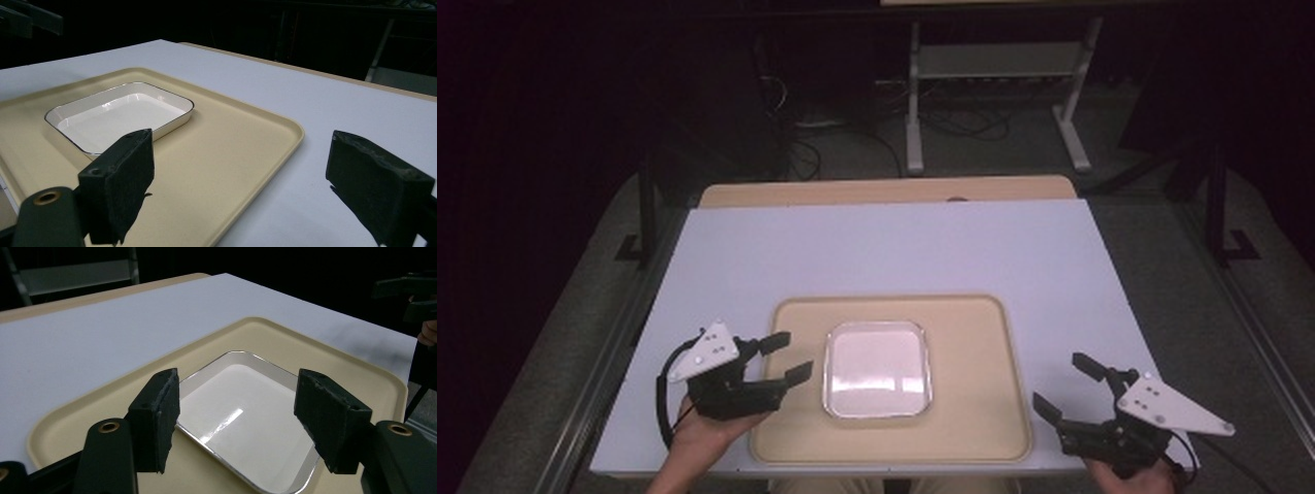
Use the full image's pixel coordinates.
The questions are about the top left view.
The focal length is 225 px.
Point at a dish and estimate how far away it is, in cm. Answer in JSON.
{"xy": [121, 117], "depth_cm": 32.5}
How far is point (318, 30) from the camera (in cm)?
160.1
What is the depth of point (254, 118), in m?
0.32
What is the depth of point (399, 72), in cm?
145.9
